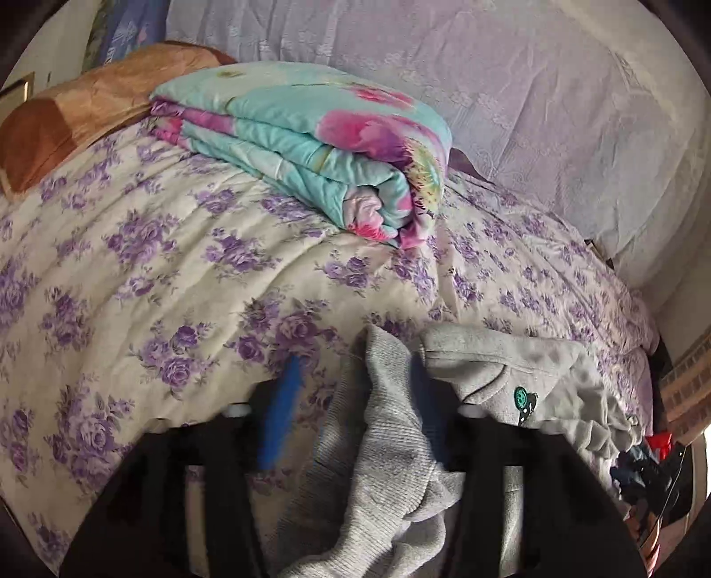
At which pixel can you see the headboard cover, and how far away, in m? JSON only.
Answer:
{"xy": [534, 110], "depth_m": 0.419}

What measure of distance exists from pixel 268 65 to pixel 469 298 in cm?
49.4

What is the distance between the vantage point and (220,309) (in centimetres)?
17.7

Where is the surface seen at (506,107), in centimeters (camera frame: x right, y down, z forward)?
(34.9, -42.0, 44.4)

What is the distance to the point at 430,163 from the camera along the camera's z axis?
0.895ft

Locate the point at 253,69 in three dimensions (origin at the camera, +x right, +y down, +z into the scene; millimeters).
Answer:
(-157, -351, 302)

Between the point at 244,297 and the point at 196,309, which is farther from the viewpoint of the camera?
the point at 244,297

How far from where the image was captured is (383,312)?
0.231 m

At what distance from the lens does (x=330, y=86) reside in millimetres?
332

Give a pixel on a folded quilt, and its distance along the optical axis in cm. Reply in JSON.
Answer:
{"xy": [310, 146], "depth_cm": 26.1}

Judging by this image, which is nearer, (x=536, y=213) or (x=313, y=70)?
(x=313, y=70)

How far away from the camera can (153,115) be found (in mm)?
262

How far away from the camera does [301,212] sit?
279mm

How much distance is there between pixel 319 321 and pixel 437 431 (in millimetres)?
140

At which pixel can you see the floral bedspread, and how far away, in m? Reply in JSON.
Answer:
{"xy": [147, 275], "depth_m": 0.164}

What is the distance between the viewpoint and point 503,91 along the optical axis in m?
0.419

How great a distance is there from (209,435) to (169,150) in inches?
14.05

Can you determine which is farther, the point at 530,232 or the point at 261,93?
the point at 530,232

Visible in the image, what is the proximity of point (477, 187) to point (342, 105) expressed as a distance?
1.345 feet

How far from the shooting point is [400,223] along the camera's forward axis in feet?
0.951
